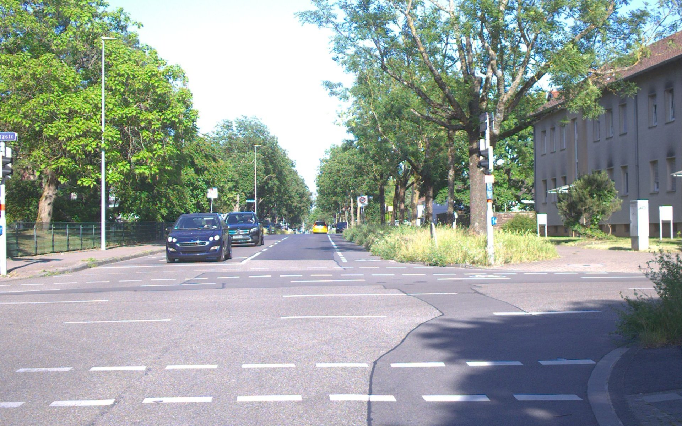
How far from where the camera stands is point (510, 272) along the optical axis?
2716 centimetres

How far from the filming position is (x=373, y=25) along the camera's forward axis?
35745 mm

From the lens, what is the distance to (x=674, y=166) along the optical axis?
163 ft

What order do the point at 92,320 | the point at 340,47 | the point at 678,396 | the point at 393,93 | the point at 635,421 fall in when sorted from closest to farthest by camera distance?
the point at 635,421 → the point at 678,396 → the point at 92,320 → the point at 340,47 → the point at 393,93

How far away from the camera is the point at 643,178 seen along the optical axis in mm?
53643

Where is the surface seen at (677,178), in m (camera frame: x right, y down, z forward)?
(13.79, -1.24, 49.53)

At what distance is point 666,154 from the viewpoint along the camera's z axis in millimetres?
50662

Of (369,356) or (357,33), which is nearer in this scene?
(369,356)

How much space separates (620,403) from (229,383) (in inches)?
128

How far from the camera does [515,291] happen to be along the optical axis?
2092 cm

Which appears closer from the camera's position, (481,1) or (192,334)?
(192,334)

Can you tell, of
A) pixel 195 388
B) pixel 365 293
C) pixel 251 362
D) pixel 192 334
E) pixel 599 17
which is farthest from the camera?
pixel 599 17

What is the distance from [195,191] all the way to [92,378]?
54896 millimetres

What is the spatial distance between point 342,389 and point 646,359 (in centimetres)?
322

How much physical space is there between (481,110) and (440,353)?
25.2 meters

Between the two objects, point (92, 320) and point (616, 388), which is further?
point (92, 320)

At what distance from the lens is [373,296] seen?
795 inches

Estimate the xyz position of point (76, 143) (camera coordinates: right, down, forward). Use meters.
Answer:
(-12.00, -2.99, 55.72)

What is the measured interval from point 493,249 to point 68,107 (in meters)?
23.5

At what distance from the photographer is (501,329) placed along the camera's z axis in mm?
14518

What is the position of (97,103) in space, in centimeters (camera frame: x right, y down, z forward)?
(-977, -422, 4936)

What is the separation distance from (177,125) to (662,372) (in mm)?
43388

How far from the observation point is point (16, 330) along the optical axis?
50.9 feet
